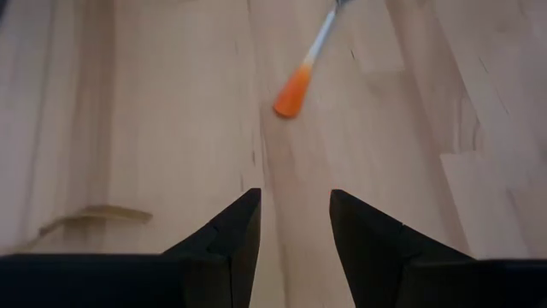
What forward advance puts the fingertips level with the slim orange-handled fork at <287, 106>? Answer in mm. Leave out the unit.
123
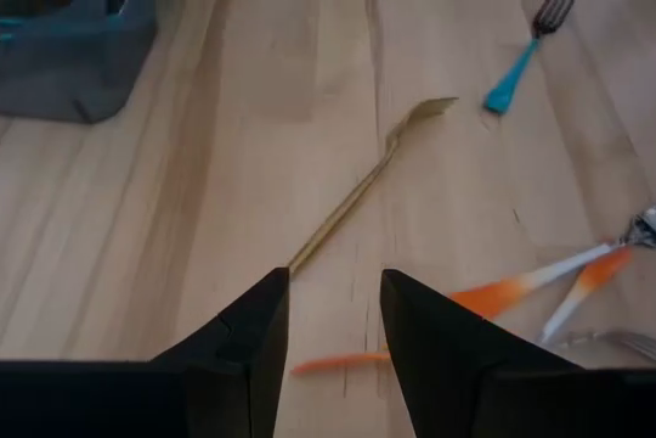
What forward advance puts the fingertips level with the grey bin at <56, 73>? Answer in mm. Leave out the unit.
200
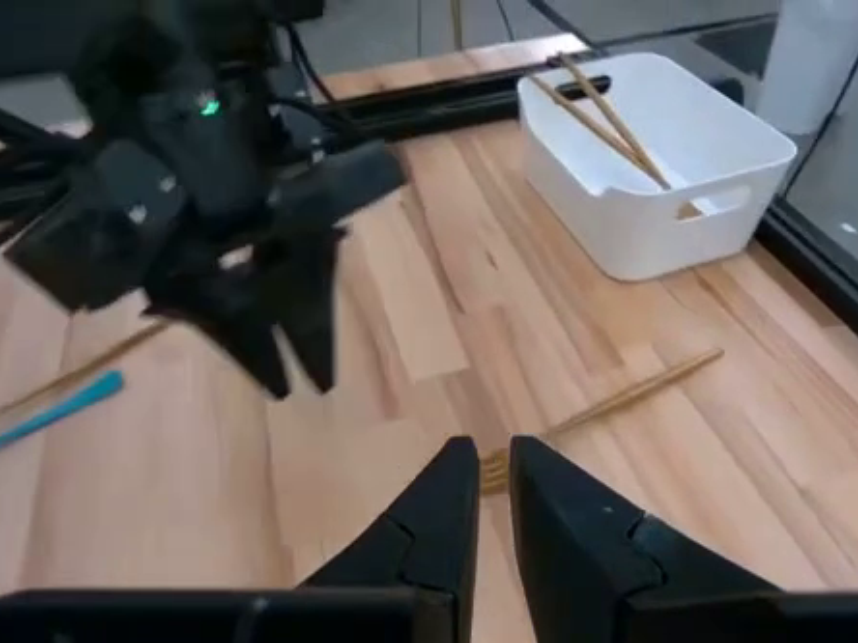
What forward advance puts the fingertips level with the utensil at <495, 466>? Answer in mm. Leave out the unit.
210
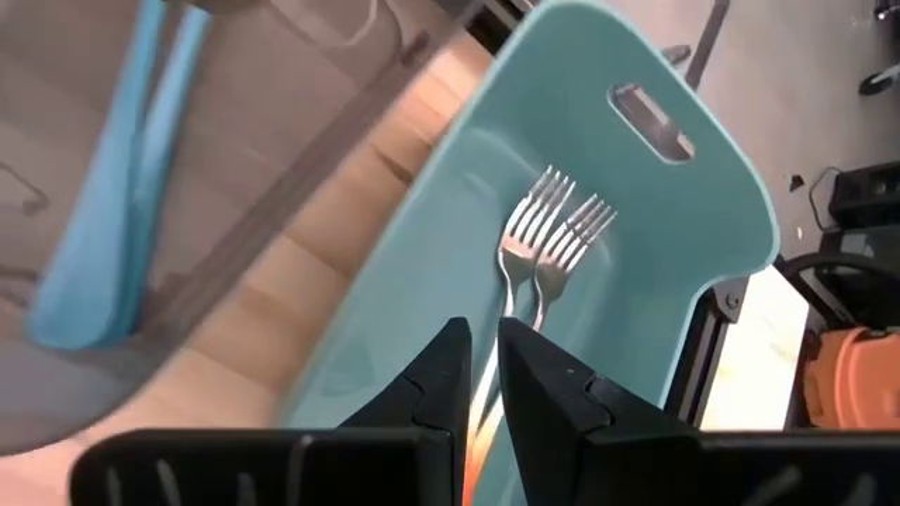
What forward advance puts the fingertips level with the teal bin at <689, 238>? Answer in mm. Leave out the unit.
99
